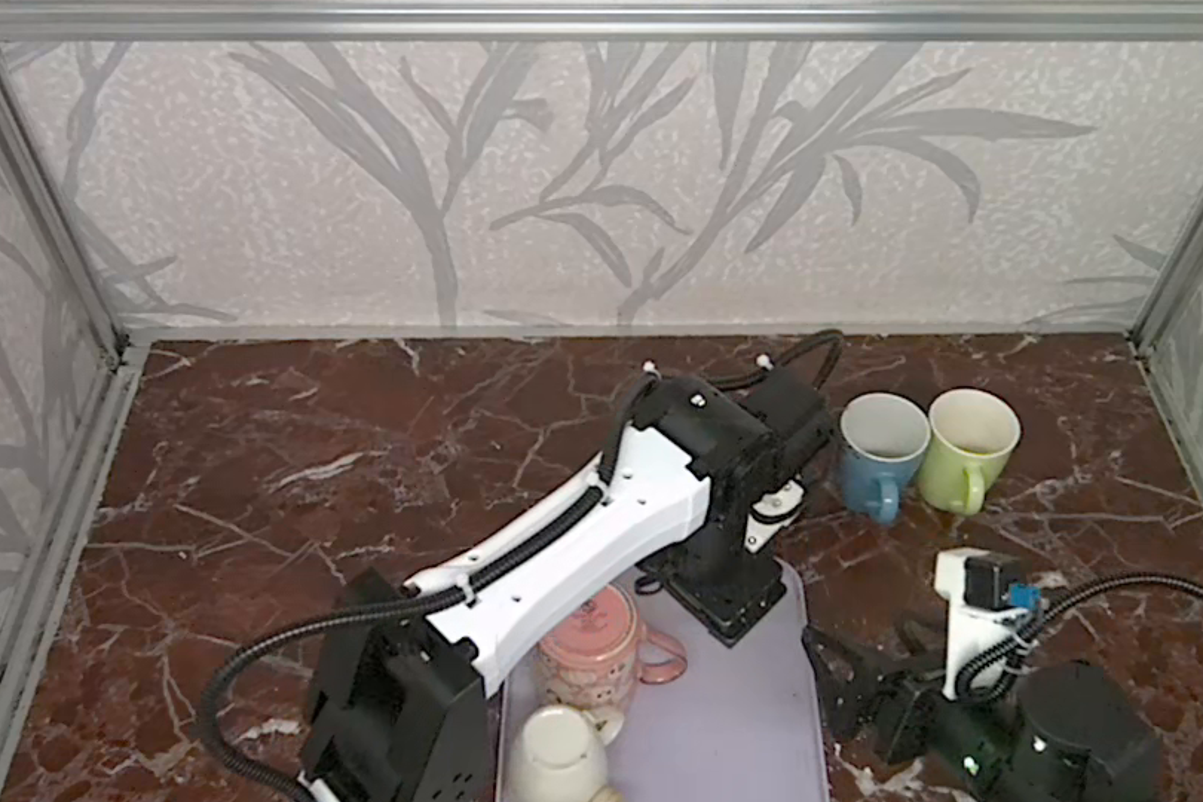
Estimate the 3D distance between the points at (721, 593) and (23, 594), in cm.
72.3
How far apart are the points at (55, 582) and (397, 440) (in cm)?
35.6
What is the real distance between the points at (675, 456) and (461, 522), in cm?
49.1
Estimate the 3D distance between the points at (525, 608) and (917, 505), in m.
0.648
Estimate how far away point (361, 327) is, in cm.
128.4
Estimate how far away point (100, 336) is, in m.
1.238
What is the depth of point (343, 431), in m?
1.161
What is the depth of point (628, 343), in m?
1.248
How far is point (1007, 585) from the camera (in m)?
0.673
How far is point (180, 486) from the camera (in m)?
1.112
